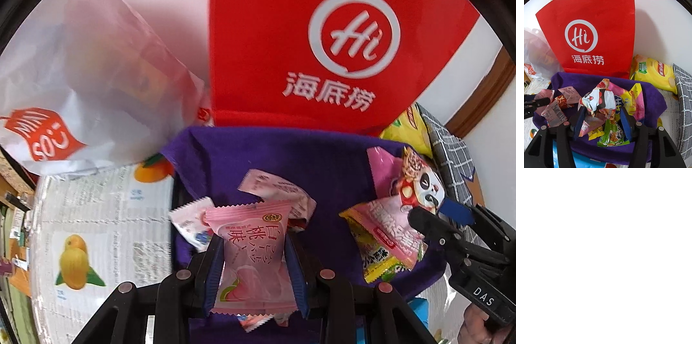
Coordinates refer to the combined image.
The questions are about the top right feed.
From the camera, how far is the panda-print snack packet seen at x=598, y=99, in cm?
10.5 centimeters.

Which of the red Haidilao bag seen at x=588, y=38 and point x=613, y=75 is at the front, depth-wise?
The red Haidilao bag seen at x=588, y=38.

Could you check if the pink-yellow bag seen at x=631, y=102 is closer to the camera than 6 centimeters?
No.

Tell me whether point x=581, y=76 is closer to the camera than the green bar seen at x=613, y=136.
No.

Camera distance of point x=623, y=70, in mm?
195 millimeters.

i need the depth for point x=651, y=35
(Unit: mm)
205 millimeters.

